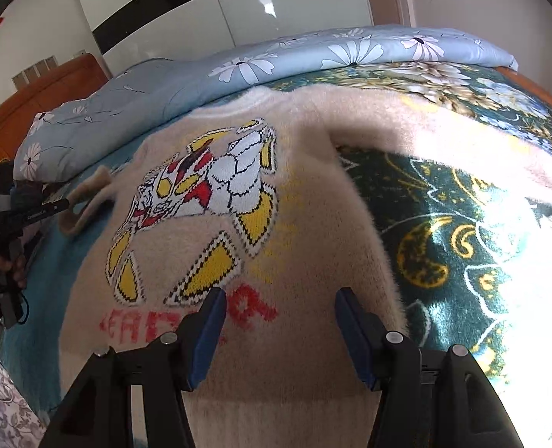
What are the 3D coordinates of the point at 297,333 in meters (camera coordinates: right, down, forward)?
(0.011, 0.056, 0.112)

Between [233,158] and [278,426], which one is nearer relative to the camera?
[278,426]

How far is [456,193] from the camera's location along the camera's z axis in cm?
14.8

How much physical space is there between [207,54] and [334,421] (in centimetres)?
190.8

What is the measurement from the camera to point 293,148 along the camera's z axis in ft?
0.620

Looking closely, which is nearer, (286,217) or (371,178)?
(286,217)

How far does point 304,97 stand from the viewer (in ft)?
0.746

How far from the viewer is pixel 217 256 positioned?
157 mm

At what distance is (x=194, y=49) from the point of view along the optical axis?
51.35 inches

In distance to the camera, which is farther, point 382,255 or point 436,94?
point 436,94

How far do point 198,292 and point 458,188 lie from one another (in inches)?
8.36

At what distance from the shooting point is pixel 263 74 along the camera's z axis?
1.493 ft

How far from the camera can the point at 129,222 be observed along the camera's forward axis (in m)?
0.219

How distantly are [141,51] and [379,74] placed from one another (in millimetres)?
1832

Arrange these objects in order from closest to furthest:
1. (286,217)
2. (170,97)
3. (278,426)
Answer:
(278,426) → (286,217) → (170,97)

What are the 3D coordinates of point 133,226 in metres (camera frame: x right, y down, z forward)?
(-0.145, 0.002, 0.210)

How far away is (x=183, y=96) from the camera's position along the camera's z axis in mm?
487

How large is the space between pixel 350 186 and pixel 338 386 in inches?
5.03

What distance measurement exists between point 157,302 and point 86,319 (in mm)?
99

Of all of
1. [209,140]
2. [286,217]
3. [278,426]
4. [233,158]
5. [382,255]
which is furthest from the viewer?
[209,140]

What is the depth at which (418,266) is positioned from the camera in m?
0.127

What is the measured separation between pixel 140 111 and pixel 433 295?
28.69 inches

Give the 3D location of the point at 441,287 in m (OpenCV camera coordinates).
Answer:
(0.100, 0.037, 0.114)
